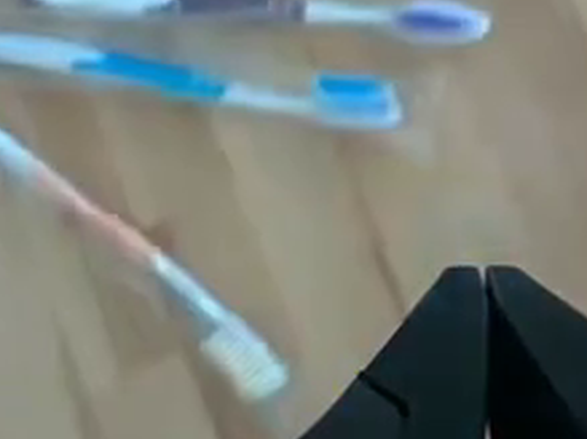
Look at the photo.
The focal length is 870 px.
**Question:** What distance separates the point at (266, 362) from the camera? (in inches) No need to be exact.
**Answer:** Estimated at 13 inches.

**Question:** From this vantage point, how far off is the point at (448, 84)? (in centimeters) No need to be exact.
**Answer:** Somewhere near 30 centimeters.

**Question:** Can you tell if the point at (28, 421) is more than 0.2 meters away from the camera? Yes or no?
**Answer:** Yes

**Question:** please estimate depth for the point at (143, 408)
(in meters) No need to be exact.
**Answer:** 0.35 meters, roughly.

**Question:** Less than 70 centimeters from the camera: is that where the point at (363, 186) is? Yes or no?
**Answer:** Yes

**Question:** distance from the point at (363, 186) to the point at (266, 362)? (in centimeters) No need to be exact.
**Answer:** Best guess: 7 centimeters.

